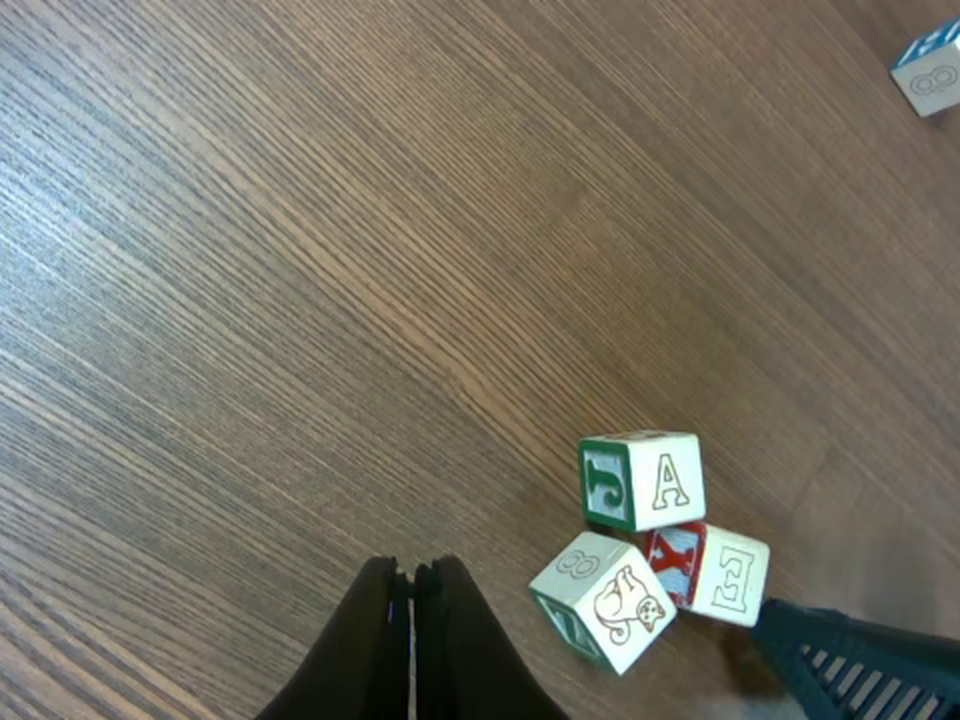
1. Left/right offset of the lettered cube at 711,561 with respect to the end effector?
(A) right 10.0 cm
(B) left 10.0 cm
(A)
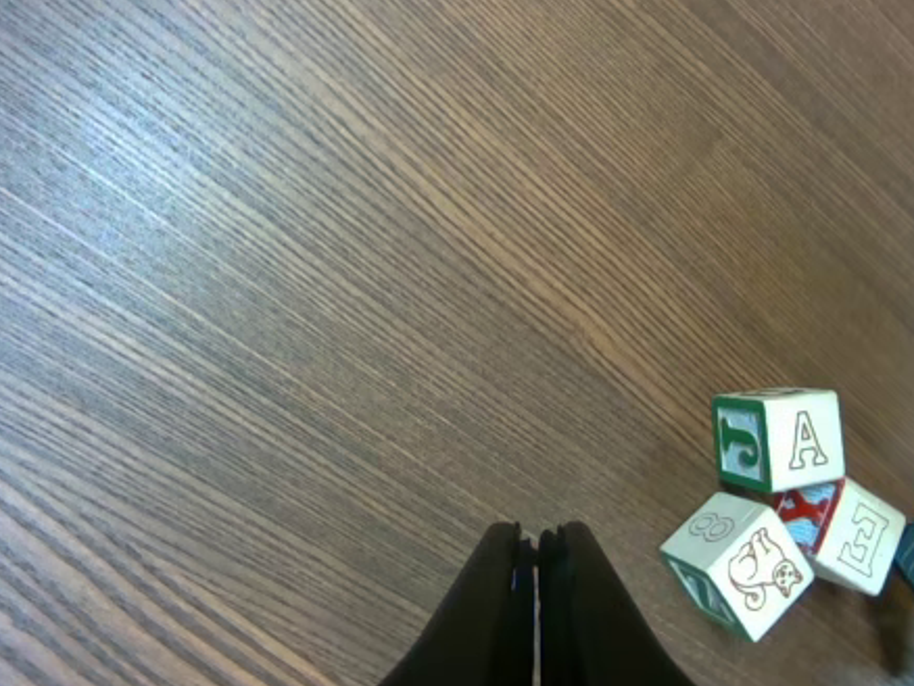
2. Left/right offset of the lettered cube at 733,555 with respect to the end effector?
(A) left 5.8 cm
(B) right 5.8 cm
(B)
